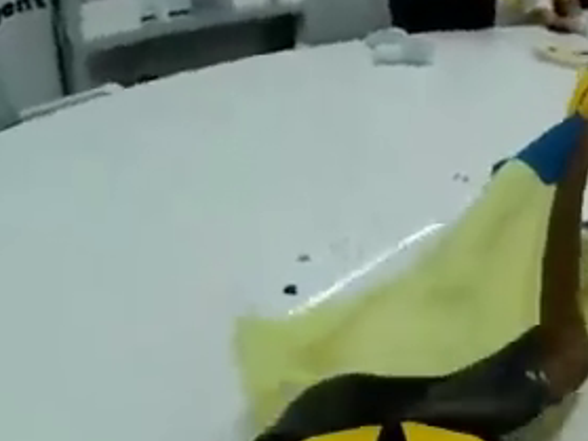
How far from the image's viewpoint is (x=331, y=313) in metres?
0.27

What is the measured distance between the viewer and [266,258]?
330mm

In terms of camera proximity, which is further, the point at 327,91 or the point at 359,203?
the point at 327,91

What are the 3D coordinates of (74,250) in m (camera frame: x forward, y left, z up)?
(0.347, 0.188, -0.024)

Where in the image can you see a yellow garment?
[447, 292]

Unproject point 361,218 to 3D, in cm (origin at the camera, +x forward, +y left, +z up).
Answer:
(36.8, -5.6, 0.2)

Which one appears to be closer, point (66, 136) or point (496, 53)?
point (66, 136)

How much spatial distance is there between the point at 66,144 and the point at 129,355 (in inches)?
15.60

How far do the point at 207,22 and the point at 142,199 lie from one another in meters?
1.72

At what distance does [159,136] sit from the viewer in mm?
542

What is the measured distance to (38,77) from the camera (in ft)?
6.38

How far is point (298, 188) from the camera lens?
413 millimetres

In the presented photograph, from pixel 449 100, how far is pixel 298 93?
0.760 ft

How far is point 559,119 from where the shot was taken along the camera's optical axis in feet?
1.92

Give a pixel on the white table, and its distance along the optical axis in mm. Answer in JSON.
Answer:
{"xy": [36, 330], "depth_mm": 271}

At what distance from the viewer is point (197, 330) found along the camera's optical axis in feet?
0.89

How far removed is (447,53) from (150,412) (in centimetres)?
95.8

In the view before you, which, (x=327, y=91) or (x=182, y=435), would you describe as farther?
(x=327, y=91)

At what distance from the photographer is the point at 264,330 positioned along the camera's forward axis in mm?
267
